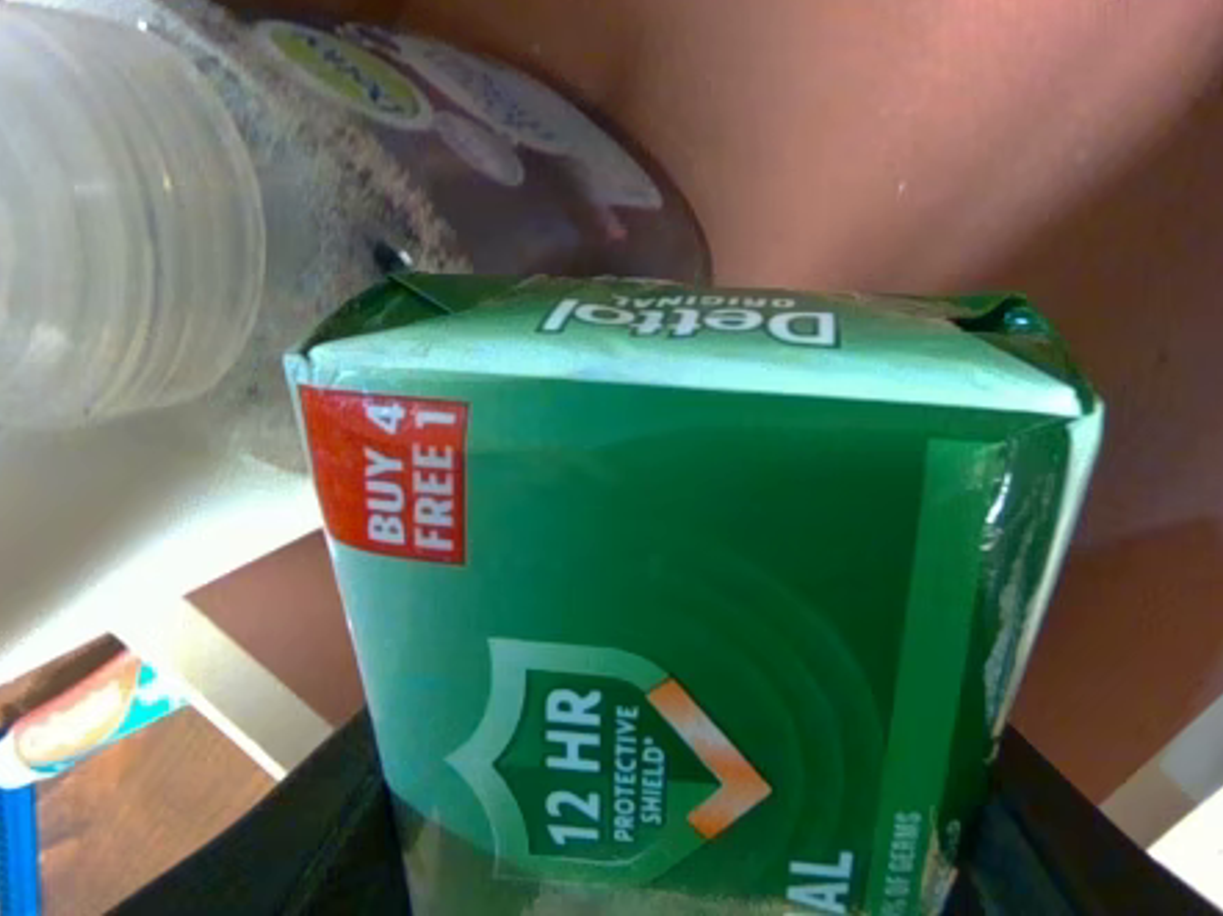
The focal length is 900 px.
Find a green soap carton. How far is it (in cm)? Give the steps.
Position in the image: (704, 502)
Edge pixels: (344, 594), (1047, 594)
Apparent span = 1047 − 344 = 703 px
Real span ≈ 4.8 cm
Distance = focal length × real span / apparent span = 900 × 4.8 / 703 = 6.1 cm
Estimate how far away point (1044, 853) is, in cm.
6.2
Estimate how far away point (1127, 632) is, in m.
0.180
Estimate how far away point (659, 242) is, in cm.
16.6
